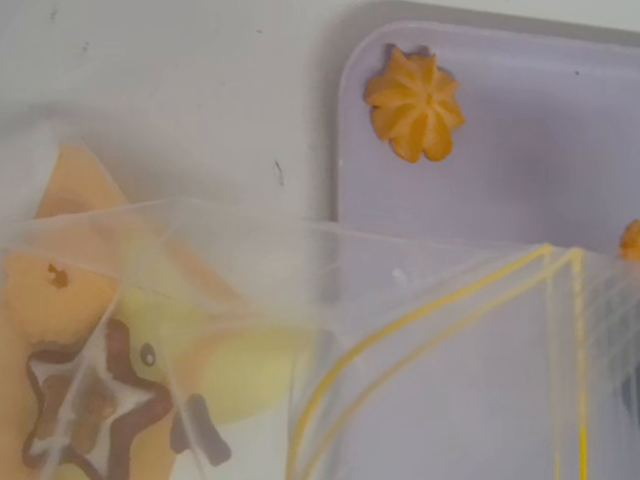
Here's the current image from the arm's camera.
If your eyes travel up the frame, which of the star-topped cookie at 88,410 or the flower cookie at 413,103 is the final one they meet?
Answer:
the flower cookie
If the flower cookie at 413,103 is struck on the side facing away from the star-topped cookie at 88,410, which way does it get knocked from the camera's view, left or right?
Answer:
left
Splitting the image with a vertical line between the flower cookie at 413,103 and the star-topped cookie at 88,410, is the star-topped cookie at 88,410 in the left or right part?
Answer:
left
